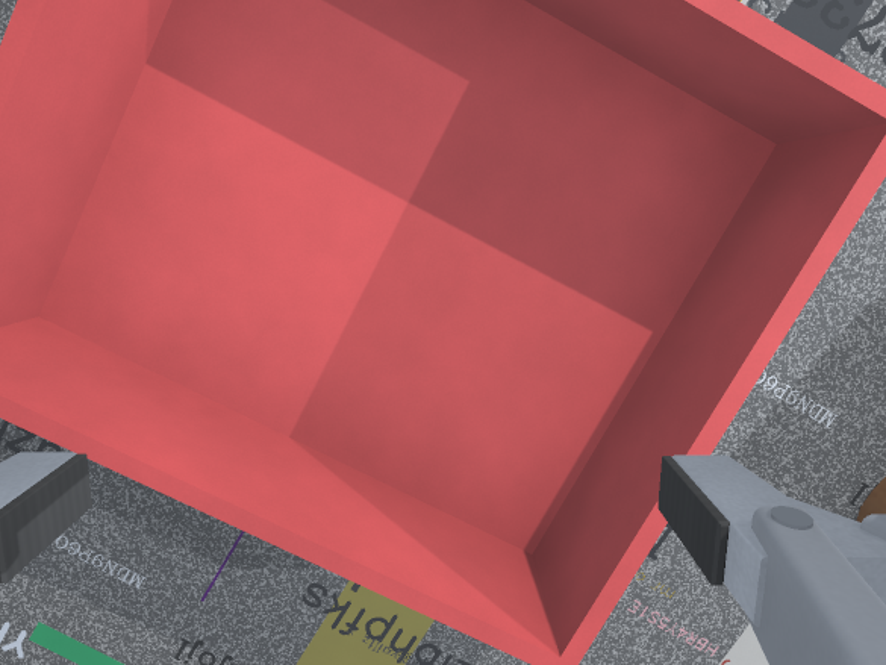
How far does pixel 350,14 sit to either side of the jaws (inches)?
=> left: 1
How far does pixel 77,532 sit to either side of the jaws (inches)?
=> left: 6
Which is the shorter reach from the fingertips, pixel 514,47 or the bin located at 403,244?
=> bin located at 403,244
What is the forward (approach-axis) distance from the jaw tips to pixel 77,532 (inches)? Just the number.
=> 6
